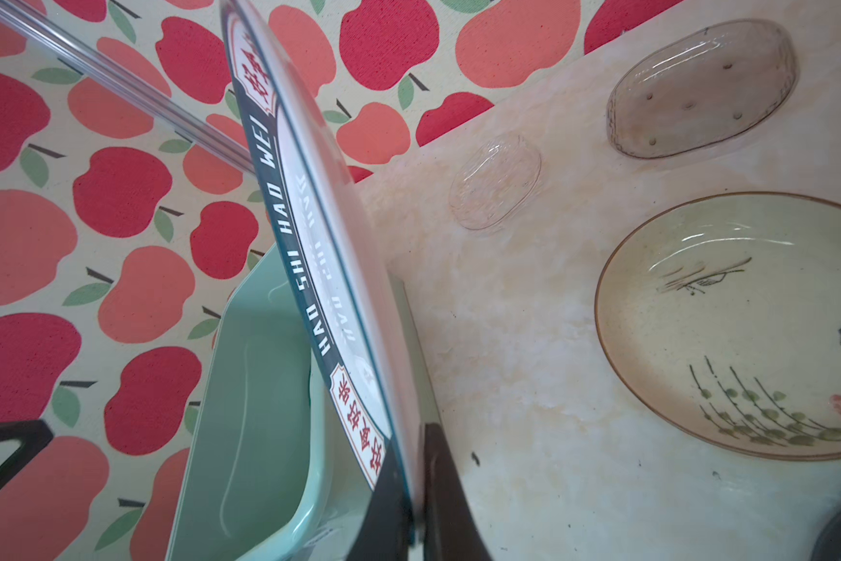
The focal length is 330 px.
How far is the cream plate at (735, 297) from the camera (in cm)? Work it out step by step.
Actual span: about 18.2 cm
Edges: (735, 193), (735, 450)
Span in pixels = 450 - 193 = 257 px
Distance from the camera = focal length * actual span / span in pixels = 330 * 18.2 / 257 = 23.4 cm
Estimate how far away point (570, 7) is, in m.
0.451
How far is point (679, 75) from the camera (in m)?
0.360
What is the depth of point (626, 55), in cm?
42.3
